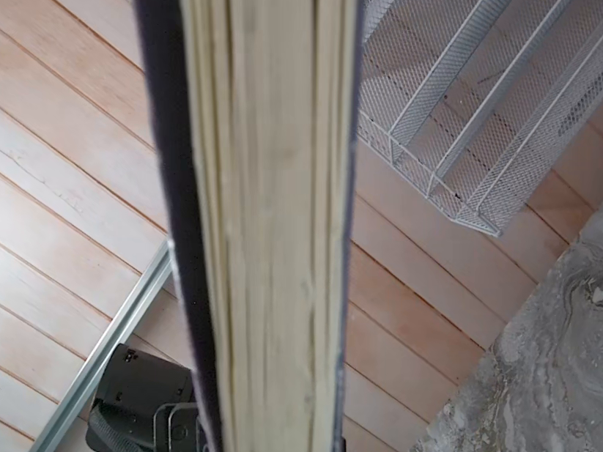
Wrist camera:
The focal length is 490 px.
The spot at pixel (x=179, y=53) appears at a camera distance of 5.4 cm.
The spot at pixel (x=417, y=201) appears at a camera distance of 68.9 cm.
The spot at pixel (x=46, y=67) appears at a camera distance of 62.9 cm.
